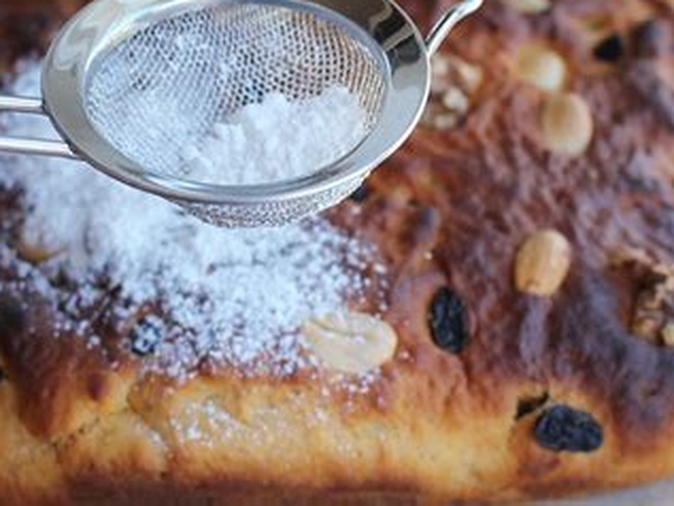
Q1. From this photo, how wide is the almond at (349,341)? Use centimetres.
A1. Probably around 1.2 centimetres.

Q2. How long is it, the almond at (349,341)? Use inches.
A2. around 0.8 inches

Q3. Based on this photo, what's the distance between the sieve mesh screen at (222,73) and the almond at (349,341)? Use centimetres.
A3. Estimated: 6.3 centimetres.

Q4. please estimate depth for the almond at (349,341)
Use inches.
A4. The depth is 16.4 inches.

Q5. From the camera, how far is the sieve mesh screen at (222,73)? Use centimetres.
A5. Depth: 42.4 centimetres.

